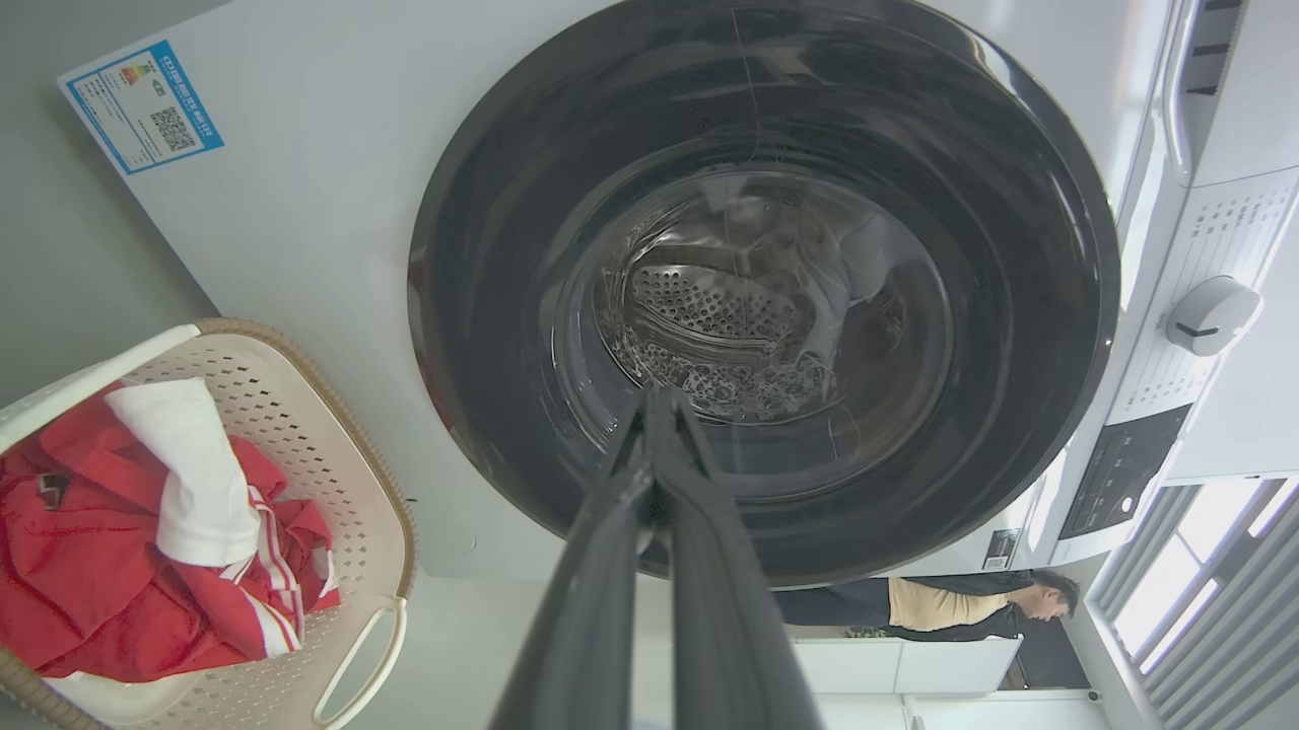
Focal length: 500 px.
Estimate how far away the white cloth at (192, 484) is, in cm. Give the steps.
Physical span: about 13.8 cm
Opposite edges: (156, 383), (221, 566)
Span in pixels = sqrt((221 - 156)^2 + (566 - 383)^2) = 194 px
Depth = focal length * physical span / span in pixels = 500 * 13.8 / 194 = 35.6 cm
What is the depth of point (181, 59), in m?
0.307
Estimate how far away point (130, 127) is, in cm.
33.5
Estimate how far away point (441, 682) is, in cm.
76.0
